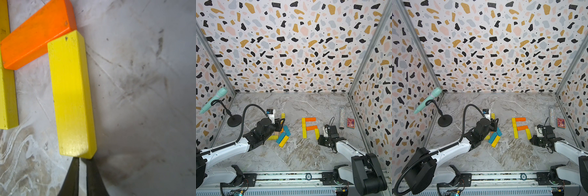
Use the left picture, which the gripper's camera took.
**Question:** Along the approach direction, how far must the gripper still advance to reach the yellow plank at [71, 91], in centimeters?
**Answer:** 1.4

